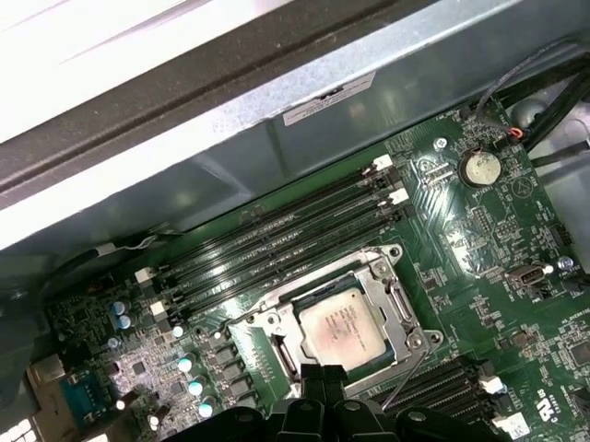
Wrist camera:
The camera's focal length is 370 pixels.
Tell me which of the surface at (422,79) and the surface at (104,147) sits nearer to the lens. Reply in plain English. The surface at (104,147), by the look of it.
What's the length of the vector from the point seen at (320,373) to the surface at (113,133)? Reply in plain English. Roughly 11.0 centimeters in a straight line.
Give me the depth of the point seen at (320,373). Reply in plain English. It's roughly 13.8 centimeters from the lens.
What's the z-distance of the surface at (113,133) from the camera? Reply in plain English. Close to 7.0 centimeters.
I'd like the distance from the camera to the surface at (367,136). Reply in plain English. Its depth is about 20.2 centimeters.
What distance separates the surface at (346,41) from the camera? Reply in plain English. It's about 7.0 centimeters away.
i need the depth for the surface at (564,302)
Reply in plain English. Depth: 21.2 centimeters.
